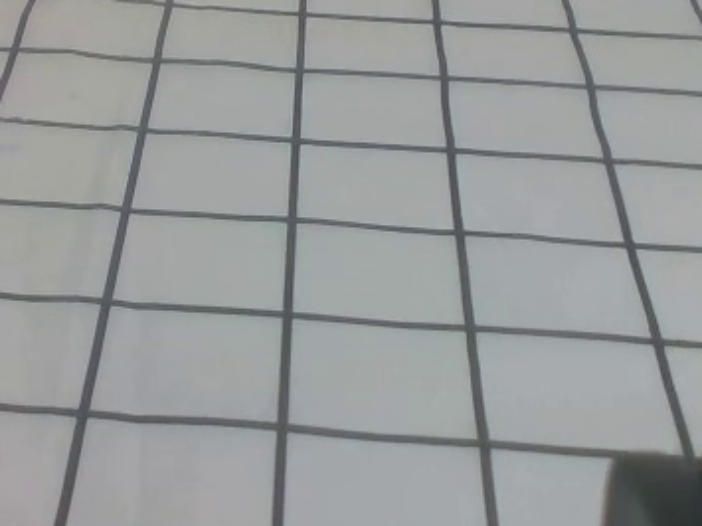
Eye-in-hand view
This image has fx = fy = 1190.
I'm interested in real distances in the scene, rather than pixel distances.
> What's the spatial distance between the spot at pixel (323, 269) and the spot at pixel (639, 410)?
89 millimeters.
> Which is the closer of the two, the spot at pixel (689, 384) or the spot at pixel (380, 99)?
The spot at pixel (689, 384).
> What's the camera's distance to the spot at pixel (323, 269)?
329 millimeters.
> what depth is the spot at pixel (386, 171) at
366 millimeters.
> What's the depth to the spot at pixel (240, 509)?
264 millimeters.
> Check which of the spot at pixel (639, 410) and the spot at pixel (384, 173) is farther from the camera.
The spot at pixel (384, 173).
